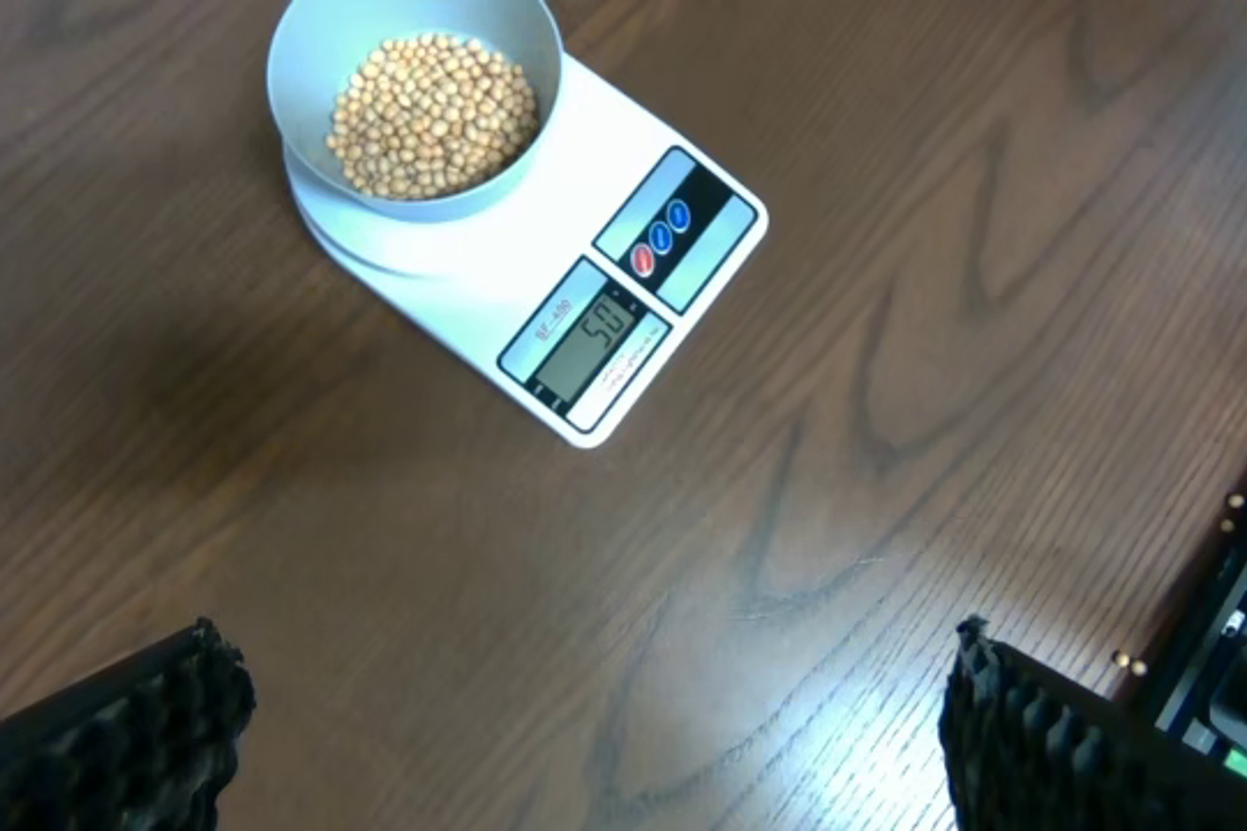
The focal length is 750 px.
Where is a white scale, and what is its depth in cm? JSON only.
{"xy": [562, 287], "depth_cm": 35.4}
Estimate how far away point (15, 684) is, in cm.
33.6
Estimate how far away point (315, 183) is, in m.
0.34
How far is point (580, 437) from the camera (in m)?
0.35
